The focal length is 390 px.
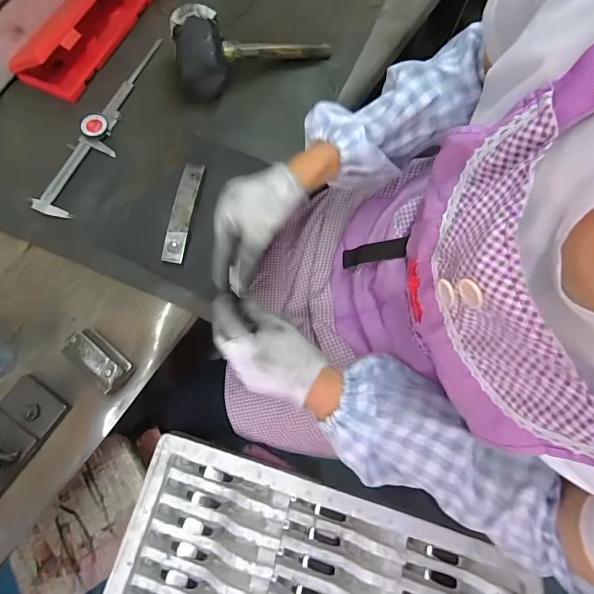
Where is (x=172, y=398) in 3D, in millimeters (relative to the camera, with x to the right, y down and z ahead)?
(-233, 182, 706)

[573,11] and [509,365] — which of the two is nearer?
[573,11]

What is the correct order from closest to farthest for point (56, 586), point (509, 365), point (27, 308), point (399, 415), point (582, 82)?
point (582, 82), point (509, 365), point (399, 415), point (27, 308), point (56, 586)

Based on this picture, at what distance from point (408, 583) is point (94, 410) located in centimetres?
49.2

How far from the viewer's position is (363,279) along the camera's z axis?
19.35 inches

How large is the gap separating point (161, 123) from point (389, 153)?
0.329 meters

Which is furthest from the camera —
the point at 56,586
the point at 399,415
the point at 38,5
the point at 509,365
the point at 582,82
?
the point at 56,586

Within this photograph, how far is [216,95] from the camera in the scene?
0.533 metres

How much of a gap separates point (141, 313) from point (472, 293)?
0.367m

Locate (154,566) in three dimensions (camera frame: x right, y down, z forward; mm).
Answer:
(-203, 372, 553)

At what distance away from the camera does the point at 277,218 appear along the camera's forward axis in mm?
384

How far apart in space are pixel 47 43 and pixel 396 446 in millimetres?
644

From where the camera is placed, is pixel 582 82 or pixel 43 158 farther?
pixel 43 158

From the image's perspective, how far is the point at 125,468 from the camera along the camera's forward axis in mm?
768

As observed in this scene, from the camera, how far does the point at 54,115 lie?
49.9 cm

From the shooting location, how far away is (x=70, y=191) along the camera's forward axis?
1.573 ft

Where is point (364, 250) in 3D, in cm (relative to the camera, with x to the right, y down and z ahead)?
(7.4, -5.7, 47.1)

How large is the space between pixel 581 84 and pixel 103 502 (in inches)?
36.02

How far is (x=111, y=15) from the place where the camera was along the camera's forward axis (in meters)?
0.550

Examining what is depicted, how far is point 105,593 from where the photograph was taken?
0.505 metres

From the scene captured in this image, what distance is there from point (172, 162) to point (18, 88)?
265 millimetres

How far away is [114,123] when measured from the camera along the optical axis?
1.678 feet

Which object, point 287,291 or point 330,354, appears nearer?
point 330,354
